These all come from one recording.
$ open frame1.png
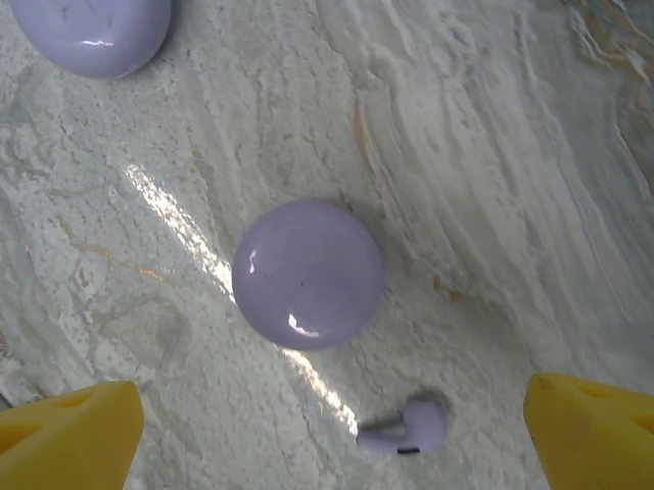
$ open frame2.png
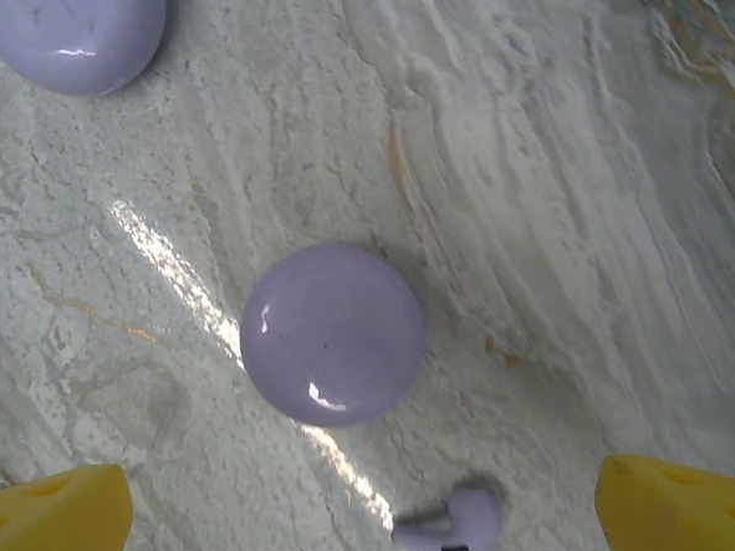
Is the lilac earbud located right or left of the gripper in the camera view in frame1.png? Right.
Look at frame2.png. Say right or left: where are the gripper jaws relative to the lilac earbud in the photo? Left.
